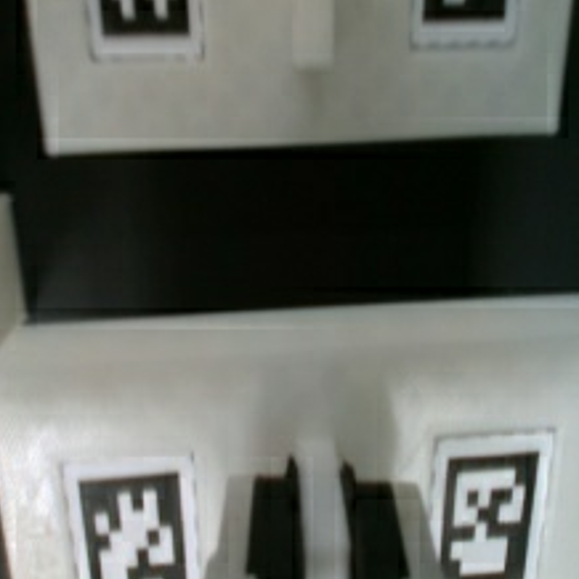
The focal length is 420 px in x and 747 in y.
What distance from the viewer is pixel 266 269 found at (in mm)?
108

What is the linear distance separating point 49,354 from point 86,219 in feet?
0.087

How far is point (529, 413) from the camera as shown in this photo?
0.088 meters

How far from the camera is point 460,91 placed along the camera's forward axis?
7.8 cm

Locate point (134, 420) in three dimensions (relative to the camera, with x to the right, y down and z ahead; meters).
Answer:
(-0.031, 0.015, 0.085)

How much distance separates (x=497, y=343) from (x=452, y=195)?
1.07 inches

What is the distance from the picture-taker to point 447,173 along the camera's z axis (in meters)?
0.098

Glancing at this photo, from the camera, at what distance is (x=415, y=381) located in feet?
0.283

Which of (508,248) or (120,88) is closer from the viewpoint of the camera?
(120,88)

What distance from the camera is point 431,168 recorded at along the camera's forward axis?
0.311ft

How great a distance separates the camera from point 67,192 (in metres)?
0.101

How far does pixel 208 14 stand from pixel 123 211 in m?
0.043

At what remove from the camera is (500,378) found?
3.42 inches

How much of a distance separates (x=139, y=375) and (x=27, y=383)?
2.2 centimetres

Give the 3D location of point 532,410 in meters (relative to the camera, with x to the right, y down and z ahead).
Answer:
(0.051, 0.014, 0.088)

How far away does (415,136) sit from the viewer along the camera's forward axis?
0.080 metres

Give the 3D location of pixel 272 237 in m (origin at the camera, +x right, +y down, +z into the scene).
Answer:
(-0.004, -0.007, 0.106)

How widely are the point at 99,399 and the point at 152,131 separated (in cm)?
3.2

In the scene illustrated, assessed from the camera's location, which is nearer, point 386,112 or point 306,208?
point 386,112

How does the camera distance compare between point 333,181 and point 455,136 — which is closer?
point 455,136

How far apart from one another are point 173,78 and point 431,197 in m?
0.063
